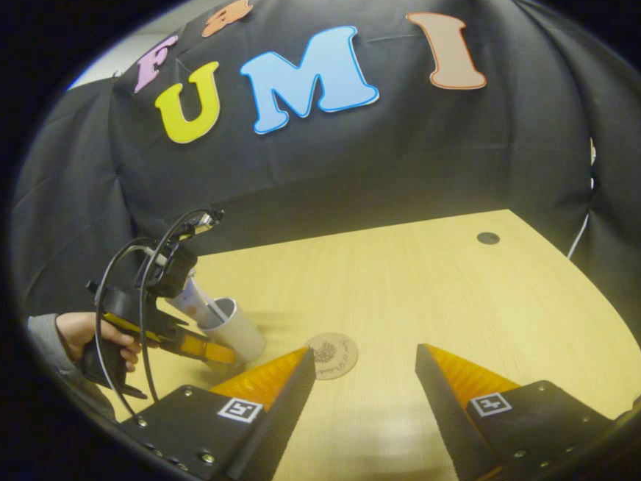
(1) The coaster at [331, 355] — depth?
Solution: Around 32.8 cm.
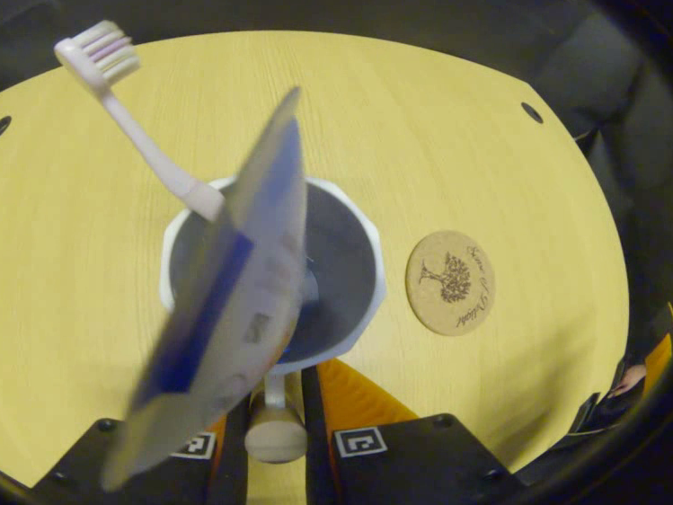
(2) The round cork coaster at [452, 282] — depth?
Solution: Around 22.9 cm.
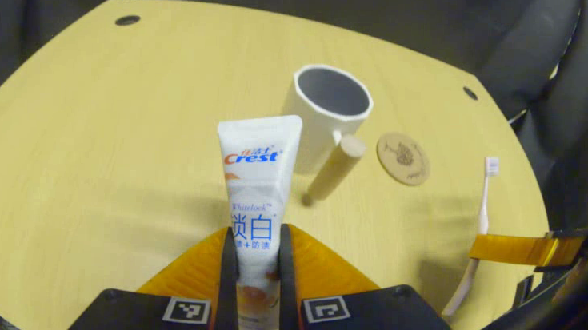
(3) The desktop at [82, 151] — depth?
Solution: Around 20.8 cm.
